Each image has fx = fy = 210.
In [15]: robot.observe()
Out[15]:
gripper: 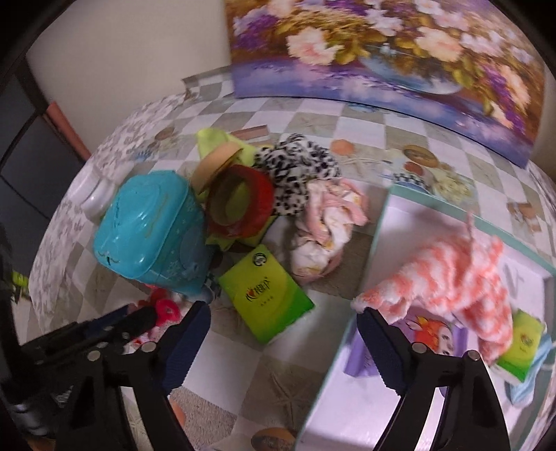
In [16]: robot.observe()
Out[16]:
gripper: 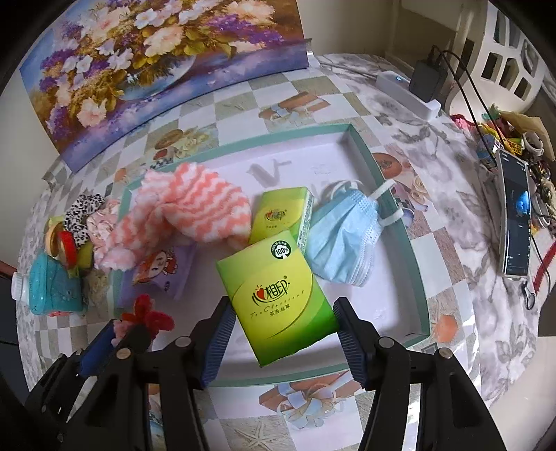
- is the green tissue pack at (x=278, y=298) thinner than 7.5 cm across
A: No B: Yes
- B
